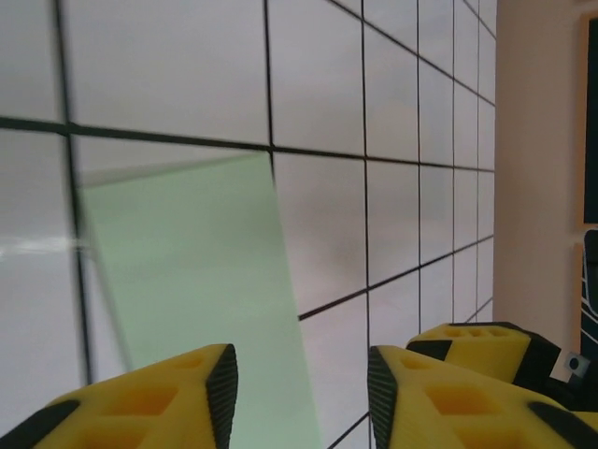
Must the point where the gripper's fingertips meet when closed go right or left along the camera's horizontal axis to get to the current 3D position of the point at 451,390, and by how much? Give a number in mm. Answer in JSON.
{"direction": "right", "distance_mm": 28}

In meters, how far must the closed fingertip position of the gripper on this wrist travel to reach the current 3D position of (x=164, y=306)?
0.09

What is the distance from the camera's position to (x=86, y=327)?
0.13m

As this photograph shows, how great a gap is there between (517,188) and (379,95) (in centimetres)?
43.6

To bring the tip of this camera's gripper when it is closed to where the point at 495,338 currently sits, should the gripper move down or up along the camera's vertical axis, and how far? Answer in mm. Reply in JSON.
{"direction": "down", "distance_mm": 22}

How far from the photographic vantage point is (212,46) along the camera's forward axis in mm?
170

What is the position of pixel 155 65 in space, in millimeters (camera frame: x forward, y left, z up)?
(150, 58, 66)

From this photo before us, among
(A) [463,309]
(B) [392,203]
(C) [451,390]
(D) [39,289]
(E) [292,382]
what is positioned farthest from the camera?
(A) [463,309]

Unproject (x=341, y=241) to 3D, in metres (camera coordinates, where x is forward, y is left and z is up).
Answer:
(0.256, -0.030, -0.010)

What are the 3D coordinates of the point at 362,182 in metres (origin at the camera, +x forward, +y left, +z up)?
(0.274, -0.048, 0.032)

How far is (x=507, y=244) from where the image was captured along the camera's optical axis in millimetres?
621

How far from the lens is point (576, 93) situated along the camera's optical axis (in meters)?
0.56

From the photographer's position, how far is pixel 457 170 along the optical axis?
0.44 m

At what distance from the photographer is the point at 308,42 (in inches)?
8.75

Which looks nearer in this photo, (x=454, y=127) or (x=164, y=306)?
(x=164, y=306)

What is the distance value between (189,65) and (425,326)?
1.082 feet

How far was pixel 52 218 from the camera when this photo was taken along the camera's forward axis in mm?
124

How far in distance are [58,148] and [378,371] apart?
0.12 meters

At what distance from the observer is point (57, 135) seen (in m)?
0.12

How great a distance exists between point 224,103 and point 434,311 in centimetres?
32.0

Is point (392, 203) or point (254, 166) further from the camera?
point (392, 203)

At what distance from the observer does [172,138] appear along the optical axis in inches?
6.17

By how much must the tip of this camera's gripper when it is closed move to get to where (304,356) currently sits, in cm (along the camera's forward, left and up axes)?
(13.5, -0.3, -4.7)

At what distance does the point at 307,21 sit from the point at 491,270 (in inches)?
19.74

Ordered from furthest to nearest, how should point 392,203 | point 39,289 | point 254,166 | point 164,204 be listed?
point 392,203, point 254,166, point 164,204, point 39,289

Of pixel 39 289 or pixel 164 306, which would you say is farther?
pixel 164 306

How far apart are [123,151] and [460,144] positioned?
0.41 meters
